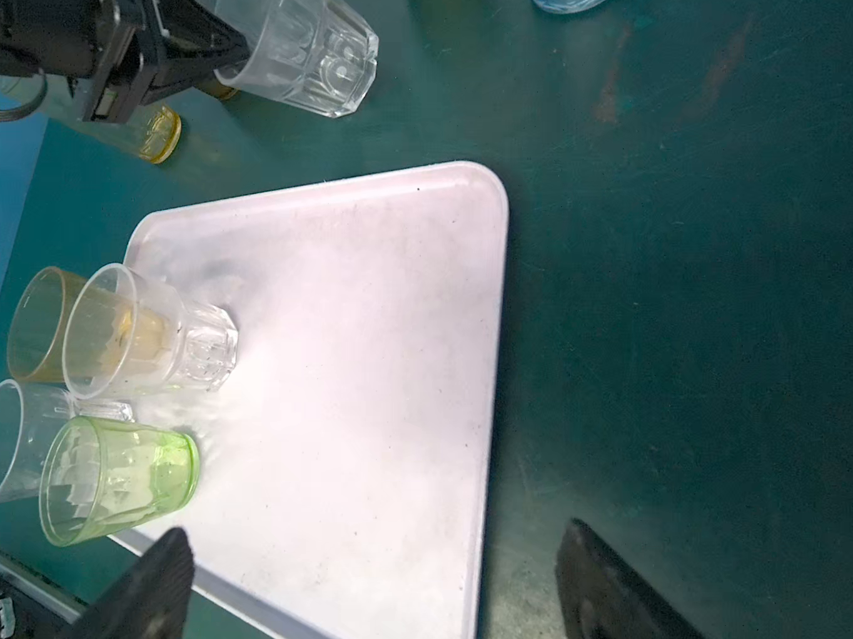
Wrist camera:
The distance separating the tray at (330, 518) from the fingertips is 17.7 cm.
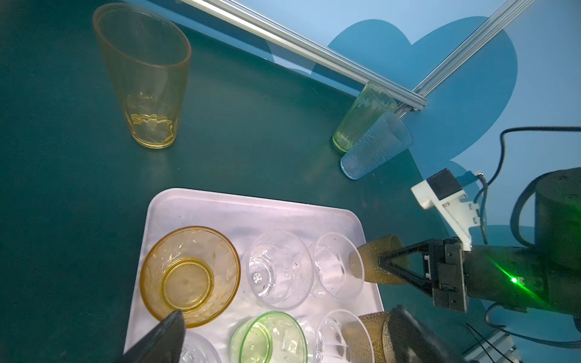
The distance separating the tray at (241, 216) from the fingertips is 23.2 cm.
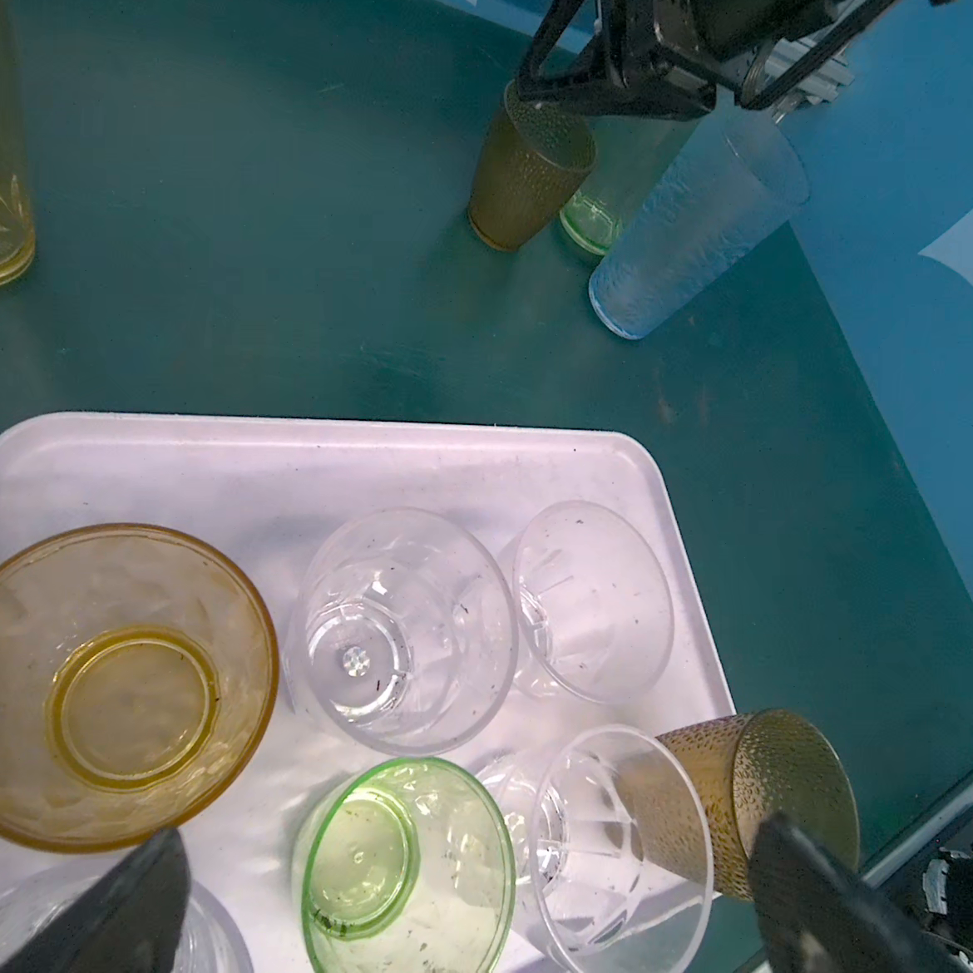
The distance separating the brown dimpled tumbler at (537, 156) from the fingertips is 36.9 cm.
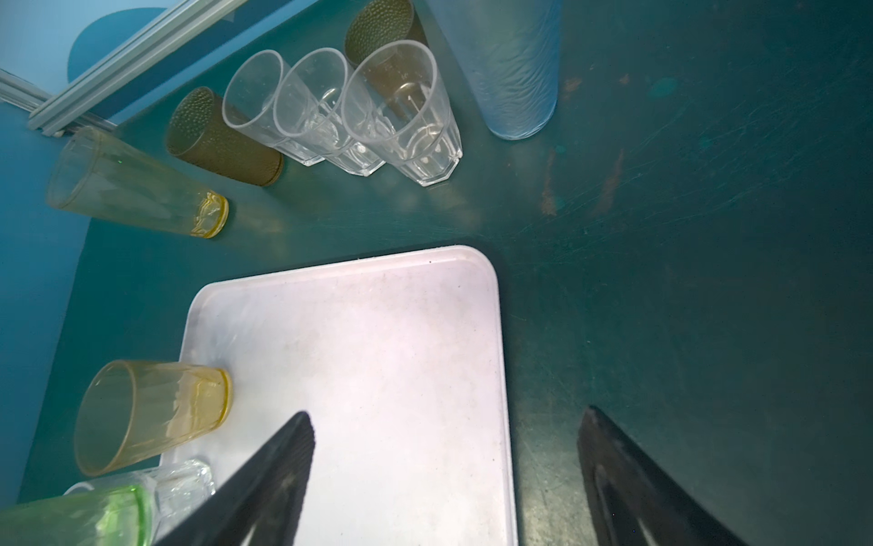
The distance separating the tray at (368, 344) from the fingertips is 20.3 cm.
